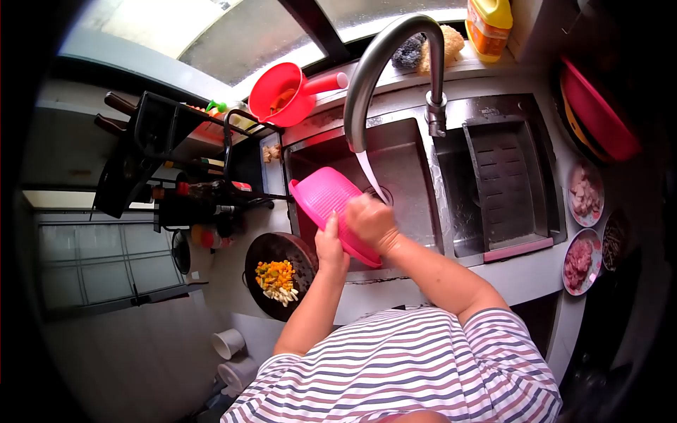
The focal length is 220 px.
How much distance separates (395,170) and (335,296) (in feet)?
1.455

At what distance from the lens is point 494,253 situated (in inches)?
16.17

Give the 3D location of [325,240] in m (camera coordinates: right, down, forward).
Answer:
(-0.045, 0.051, 0.396)

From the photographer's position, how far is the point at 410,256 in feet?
1.200

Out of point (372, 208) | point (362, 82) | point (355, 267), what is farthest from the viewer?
point (355, 267)

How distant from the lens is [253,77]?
29.10 inches

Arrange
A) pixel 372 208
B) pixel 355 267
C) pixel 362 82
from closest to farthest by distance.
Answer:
pixel 362 82 → pixel 372 208 → pixel 355 267

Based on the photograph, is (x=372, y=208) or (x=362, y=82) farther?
(x=372, y=208)

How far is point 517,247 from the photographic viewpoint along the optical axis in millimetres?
389

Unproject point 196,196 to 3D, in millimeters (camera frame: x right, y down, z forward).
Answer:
(-381, -38, 441)

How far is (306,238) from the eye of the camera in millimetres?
573

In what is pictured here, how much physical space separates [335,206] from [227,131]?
28.8cm

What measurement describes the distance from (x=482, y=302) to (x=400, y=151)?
52.5cm

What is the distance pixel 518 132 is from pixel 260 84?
2.340 ft

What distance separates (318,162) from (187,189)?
40.8cm

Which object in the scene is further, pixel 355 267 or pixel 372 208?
pixel 355 267

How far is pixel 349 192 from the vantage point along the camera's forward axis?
1.513 ft

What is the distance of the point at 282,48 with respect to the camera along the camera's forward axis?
5.861ft

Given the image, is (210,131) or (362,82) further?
(210,131)

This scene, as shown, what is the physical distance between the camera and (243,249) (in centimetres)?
70.9

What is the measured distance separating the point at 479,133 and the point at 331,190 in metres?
0.412

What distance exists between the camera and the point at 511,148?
440 mm

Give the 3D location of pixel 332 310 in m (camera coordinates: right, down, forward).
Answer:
(-0.032, 0.185, 0.378)
